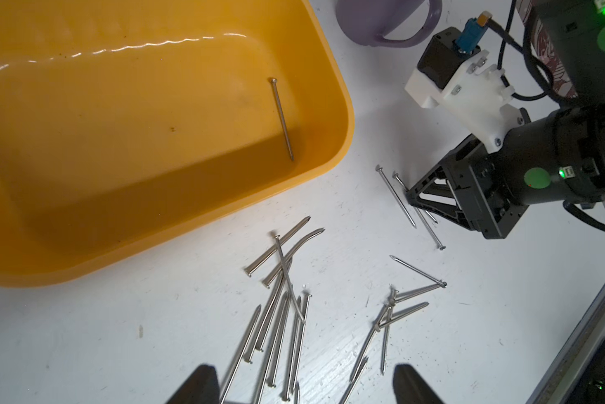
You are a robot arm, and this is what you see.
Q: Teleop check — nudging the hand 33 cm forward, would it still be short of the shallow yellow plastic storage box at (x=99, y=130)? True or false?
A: False.
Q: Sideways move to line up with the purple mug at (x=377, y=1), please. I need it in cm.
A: Roughly 6.6 cm right.
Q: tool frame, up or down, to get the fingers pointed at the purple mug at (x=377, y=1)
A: It's up in the gripper's frame.
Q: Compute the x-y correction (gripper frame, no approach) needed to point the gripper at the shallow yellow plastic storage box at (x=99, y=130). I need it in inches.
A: Go 5.9 in left and 2.0 in up.
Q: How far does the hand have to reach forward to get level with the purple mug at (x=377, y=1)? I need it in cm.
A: That'd be 25.9 cm.
